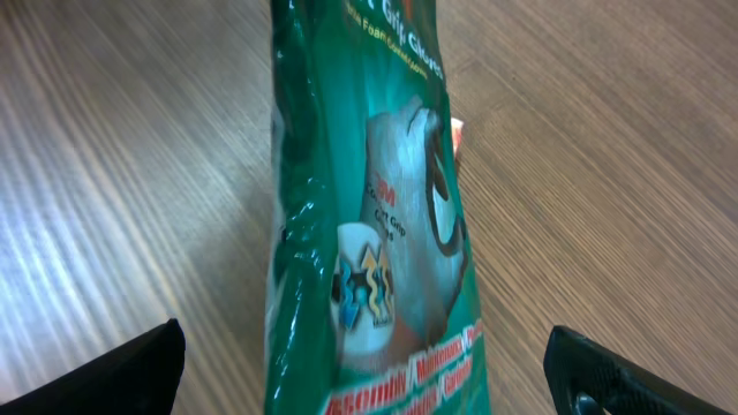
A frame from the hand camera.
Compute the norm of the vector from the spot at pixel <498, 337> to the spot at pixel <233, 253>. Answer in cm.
roughly 15.0 centimetres

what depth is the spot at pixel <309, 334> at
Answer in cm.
It's roughly 7.8 centimetres from the lens.

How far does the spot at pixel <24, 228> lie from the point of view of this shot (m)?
Close to 0.199 metres.

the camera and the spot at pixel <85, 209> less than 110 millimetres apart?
No.

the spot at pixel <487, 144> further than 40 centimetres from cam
No.

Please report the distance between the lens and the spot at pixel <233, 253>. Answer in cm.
The depth is 20.3 centimetres.

